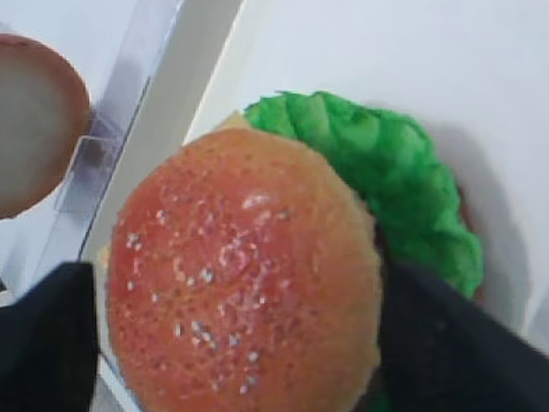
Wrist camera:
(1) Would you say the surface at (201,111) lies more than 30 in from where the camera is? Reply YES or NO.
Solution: NO
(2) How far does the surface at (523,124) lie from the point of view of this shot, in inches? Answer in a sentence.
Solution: From where the picture was taken, the surface at (523,124) is about 8.1 in away.
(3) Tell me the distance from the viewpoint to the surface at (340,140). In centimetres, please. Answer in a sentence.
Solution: In camera coordinates, the surface at (340,140) has a depth of 22.1 cm.
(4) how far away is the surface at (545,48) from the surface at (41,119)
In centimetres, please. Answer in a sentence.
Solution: The direct distance between the surface at (41,119) and the surface at (545,48) works out to 22.8 cm.
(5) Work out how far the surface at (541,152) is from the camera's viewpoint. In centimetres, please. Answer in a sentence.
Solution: The range from the camera to the surface at (541,152) is 20.1 cm.
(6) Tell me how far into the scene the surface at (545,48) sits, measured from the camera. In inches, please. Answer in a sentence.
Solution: The surface at (545,48) lies at roughly 7.9 in from the camera.
